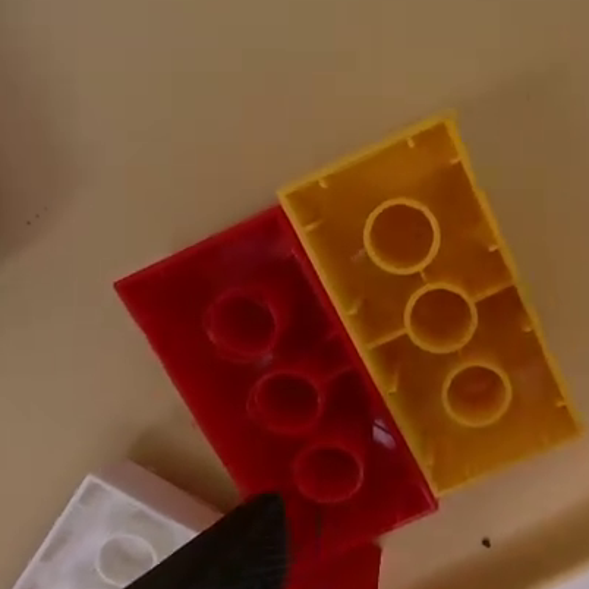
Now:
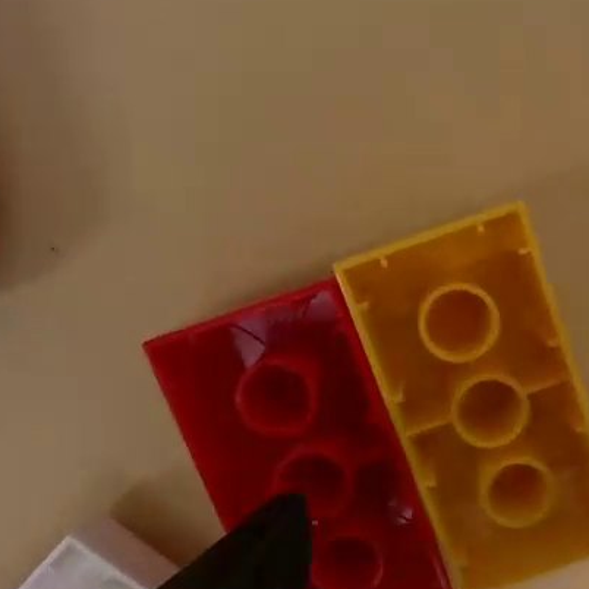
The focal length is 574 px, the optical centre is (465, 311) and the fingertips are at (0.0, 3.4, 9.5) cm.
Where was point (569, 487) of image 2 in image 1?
[523, 385]
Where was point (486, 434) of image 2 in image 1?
[440, 341]
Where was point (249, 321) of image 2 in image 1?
[210, 254]
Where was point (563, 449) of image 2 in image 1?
[515, 349]
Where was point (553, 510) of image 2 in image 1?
[510, 408]
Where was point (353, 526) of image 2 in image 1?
[330, 437]
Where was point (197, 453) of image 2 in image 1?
[180, 383]
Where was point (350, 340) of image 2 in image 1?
[301, 261]
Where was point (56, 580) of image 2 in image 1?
[88, 515]
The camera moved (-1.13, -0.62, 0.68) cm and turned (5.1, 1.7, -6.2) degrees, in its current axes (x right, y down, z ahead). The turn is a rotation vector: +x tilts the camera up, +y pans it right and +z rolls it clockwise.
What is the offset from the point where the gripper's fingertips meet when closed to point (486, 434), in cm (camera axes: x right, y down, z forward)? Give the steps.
Same point in image 1: (440, 341)
Lens distortion: small
Without the rotation = (440, 341) rotated by (-5.1, -1.7, 6.2) degrees = (417, 389)
Disparity in x = 417 - 486 = -69 px
Pixels from centre = 417 - 465 = -48 px
Depth = (focal length · move right - pixels from centre · move ahead) / disparity = (574 · (-1.13) - (-48) · 0.68) / (-69) = (-648.62 - (-32.64)) / (-69) = -615.98 / (-69) = 8.9 cm
Right of the camera = (x - centre x) · depth / focal length = (486 - 465) · 8.9 / 574 = 0.3 cm
Down from the camera = (y - centre y) · depth / focal length = (434 - 311) · 8.9 / 574 = 1.9 cm
From the fingertips = (right, down, depth) - fingertips = (0.3, 1.9, 8.9) - (0.0, 3.4, 9.5) = (0.3, -1.5, -0.6) cm
If I closed now, would that point be between the fingertips? maybe
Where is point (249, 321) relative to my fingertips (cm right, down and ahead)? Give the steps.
Same point in image 1: (210, 254)
Lens distortion: small
Without the rotation = (210, 254) rotated by (-5.1, -1.7, 6.2) degrees = (196, 276)
Disparity in x = 196 - 249 = -53 px
Pixels from centre = 196 - 465 = -269 px
Depth = (focal length · move right - pixels from centre · move ahead) / disparity = (574 · (-1.13) - (-269) · 0.68) / (-53) = (-648.62 - (-182.92)) / (-53) = -465.7 / (-53) = 8.8 cm
Right of the camera = (x - centre x) · depth / focal length = (249 - 465) · 8.8 / 574 = -3.3 cm
Down from the camera = (y - centre y) · depth / focal length = (321 - 311) · 8.8 / 574 = 0.2 cm
From the fingertips = (right, down, depth) - fingertips = (-3.3, 0.2, 8.8) - (0.0, 3.4, 9.5) = (-3.3, -3.2, -0.7) cm
If I closed now, would that point be between the fingertips? no
